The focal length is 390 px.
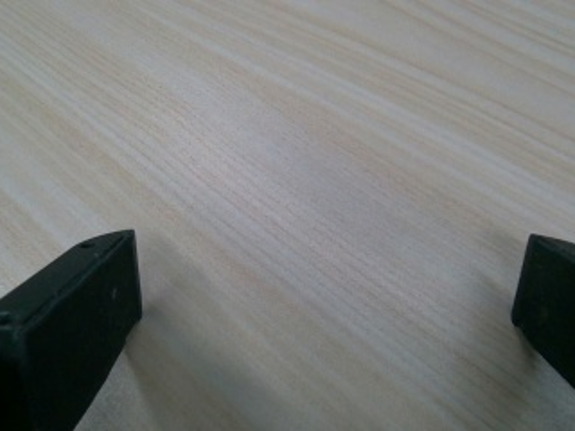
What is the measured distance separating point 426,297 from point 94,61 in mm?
133

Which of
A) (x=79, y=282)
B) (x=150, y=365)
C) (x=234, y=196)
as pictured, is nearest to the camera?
(x=79, y=282)

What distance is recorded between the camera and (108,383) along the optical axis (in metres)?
0.090

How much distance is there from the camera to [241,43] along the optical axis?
141mm

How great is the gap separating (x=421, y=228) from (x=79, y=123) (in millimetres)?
110

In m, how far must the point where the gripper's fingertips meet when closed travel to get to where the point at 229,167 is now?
0.034

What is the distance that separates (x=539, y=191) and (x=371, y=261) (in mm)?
56

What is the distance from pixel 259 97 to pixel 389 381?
9.3cm

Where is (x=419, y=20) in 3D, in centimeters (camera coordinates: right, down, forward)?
(5.0, -7.4, 14.7)

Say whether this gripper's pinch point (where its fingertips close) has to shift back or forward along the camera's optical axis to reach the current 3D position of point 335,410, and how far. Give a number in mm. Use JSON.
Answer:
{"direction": "back", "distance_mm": 25}

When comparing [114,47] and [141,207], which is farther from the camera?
[114,47]

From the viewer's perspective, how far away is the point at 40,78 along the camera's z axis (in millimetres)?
134

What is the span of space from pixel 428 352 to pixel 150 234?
7.8 cm

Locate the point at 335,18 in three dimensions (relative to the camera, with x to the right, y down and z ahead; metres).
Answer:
(0.018, -0.075, 0.148)

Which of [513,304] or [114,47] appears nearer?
[513,304]

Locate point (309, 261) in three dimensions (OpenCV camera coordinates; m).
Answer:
(0.006, 0.012, 0.104)

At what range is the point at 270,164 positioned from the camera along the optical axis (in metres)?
0.117

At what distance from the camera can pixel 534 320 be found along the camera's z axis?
0.080 m

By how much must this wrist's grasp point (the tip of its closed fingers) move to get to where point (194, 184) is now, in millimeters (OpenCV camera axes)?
(-36, -16, 2)

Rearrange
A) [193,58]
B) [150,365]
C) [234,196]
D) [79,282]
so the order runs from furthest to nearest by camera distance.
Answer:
[193,58], [234,196], [150,365], [79,282]

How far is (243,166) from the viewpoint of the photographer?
11.7cm

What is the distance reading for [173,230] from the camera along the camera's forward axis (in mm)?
108

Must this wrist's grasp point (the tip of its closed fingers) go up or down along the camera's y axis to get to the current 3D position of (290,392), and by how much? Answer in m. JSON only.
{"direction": "down", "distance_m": 0.034}

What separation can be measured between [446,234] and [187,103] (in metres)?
0.090

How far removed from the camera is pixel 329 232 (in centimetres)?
10.7

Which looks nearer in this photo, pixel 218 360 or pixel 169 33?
pixel 218 360

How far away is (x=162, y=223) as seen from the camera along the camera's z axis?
108 mm
